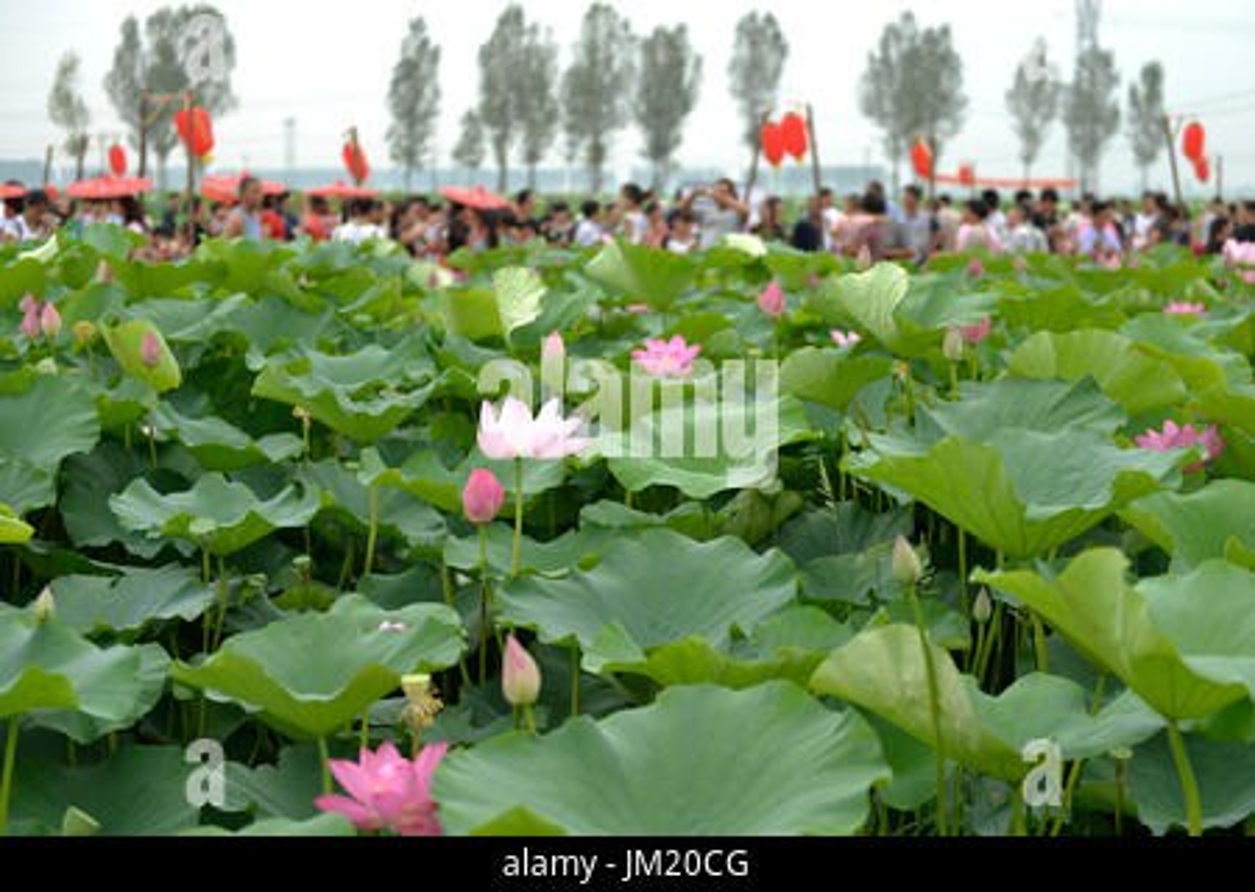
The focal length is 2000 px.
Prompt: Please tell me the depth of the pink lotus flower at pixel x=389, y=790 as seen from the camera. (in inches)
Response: approx. 99.3 in

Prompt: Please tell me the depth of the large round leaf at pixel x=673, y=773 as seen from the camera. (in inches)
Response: approx. 103.0 in

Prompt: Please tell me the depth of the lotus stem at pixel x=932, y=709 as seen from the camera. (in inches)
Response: approx. 104.9 in

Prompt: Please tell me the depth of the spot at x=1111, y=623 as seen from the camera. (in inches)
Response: approx. 104.5 in

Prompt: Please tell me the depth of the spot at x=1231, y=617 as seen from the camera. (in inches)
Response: approx. 112.6 in

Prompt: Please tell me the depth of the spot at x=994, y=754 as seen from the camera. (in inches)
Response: approx. 106.1 in

